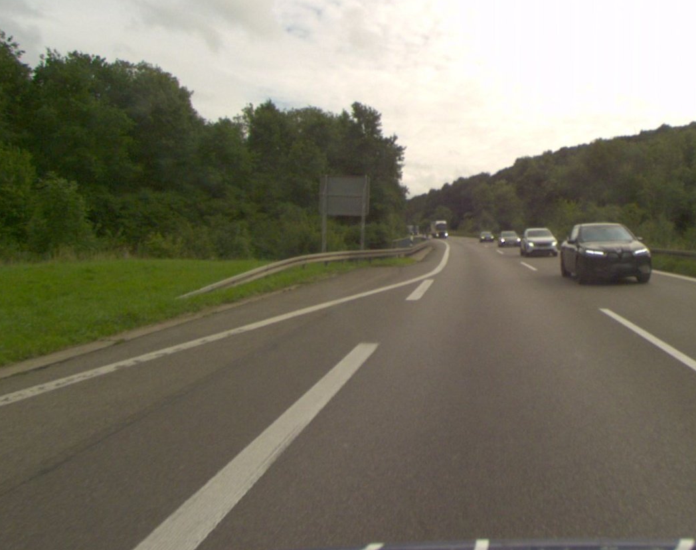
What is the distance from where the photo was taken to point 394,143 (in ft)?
240

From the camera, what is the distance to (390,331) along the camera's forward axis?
10.3 metres

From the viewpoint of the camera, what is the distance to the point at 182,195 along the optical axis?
54.3m

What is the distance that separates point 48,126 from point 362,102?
35.4 meters

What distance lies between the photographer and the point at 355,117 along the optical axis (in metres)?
74.4

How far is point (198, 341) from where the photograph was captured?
34.4ft

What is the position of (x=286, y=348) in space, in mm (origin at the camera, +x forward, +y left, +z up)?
(9487, 773, -1070)

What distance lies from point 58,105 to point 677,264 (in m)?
46.9

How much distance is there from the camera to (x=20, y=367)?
8908 mm

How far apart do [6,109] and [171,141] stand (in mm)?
11234

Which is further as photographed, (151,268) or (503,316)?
(151,268)

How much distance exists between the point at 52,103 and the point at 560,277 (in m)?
44.0

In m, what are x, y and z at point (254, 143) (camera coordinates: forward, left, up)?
(69.05, 9.28, 14.37)

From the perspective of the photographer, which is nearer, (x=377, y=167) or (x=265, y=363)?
(x=265, y=363)

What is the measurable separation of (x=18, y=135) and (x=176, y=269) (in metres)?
32.0

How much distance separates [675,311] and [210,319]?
354 inches

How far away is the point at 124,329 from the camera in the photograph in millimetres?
11224

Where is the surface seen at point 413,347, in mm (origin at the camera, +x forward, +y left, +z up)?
(8906, -1046, -1056)

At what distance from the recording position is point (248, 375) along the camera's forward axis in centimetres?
789

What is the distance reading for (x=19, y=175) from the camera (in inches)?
1814

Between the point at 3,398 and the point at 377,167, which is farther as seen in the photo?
the point at 377,167

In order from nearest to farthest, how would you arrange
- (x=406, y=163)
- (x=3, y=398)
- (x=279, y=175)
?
(x=3, y=398)
(x=279, y=175)
(x=406, y=163)

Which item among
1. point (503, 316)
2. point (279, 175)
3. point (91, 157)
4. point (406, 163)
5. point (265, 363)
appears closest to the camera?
point (265, 363)
